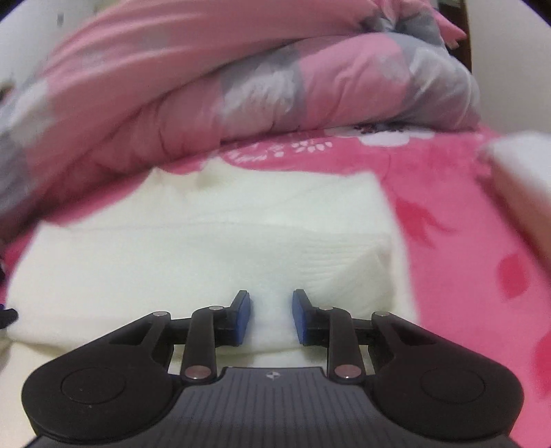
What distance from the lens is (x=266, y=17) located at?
0.966 feet

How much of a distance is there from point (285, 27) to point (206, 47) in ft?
0.453

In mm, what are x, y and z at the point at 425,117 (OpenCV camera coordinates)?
(294, -230, 392)

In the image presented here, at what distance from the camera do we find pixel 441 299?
0.142m

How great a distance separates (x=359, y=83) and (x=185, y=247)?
371mm

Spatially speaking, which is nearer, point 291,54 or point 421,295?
point 421,295

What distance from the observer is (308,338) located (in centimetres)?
9.4

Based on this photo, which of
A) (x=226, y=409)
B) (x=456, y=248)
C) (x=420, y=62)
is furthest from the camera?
(x=420, y=62)

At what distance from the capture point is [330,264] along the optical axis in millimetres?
146

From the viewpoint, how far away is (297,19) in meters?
0.313

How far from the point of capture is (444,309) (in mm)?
136

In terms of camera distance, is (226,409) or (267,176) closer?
(226,409)

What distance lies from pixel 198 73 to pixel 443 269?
0.422 meters

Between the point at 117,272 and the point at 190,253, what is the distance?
0.064 metres

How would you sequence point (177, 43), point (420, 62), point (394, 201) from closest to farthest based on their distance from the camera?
point (394, 201)
point (177, 43)
point (420, 62)

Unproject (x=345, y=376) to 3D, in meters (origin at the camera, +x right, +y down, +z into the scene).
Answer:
(0.019, 0.035, 0.057)

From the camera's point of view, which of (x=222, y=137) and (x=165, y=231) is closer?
(x=165, y=231)

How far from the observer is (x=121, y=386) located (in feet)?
0.152

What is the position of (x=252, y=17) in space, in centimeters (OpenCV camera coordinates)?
(-3.1, -33.8, 28.7)

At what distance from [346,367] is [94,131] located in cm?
47.5

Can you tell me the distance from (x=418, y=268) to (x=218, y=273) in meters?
0.142

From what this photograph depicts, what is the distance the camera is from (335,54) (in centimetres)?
34.4

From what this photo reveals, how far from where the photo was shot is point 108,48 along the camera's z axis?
0.244 m
